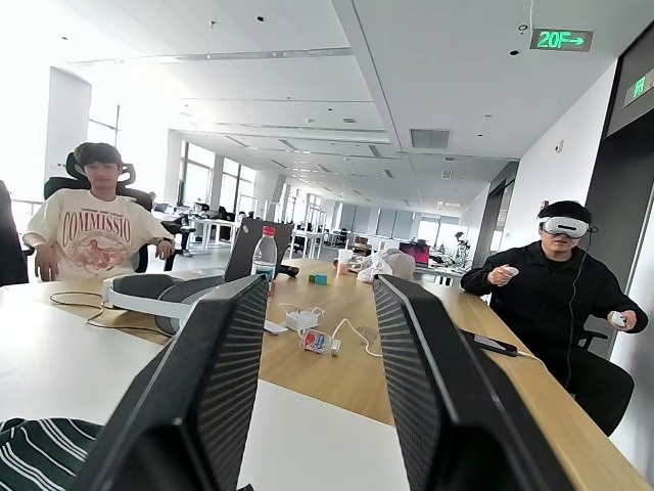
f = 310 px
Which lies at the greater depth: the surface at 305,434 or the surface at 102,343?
surface at 102,343
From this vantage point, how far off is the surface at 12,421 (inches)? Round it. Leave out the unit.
11
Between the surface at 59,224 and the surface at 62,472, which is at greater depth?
surface at 59,224
